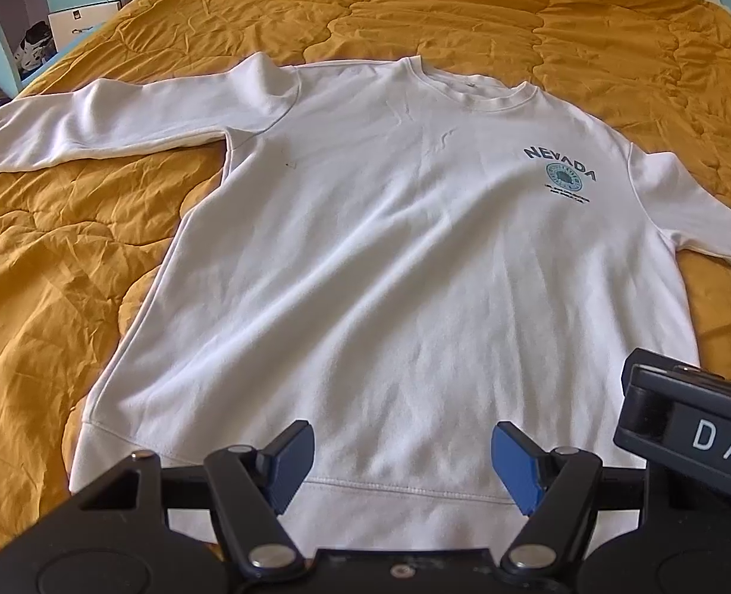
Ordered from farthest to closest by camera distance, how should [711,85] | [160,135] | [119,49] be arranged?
1. [711,85]
2. [119,49]
3. [160,135]

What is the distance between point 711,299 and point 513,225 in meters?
0.232

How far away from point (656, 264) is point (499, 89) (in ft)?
1.052

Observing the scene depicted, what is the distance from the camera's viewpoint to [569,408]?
0.951 ft

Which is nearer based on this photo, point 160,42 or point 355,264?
point 355,264

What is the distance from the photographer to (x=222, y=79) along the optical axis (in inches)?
19.74

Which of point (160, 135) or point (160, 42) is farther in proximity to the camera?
point (160, 42)

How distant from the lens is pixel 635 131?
571 mm

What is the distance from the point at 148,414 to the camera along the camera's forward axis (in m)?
0.254

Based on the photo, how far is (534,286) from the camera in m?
0.346

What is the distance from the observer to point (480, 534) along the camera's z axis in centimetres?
23.3

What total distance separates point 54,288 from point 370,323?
0.268 m

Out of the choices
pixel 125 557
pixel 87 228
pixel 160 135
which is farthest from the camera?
pixel 160 135

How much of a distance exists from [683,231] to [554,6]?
2.294 feet

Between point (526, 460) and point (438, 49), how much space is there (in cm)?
67.8

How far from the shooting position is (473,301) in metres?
0.330

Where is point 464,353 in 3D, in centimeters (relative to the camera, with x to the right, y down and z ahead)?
(6.8, 3.9, 30.2)

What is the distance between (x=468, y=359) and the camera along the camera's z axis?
29.9 centimetres

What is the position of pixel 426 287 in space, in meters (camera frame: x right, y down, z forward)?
(0.046, -0.007, 0.332)

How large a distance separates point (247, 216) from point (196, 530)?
249 mm

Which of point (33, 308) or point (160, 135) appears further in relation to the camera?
point (160, 135)

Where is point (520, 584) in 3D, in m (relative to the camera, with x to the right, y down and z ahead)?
(0.021, 0.041, 0.051)

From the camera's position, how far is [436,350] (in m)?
0.303
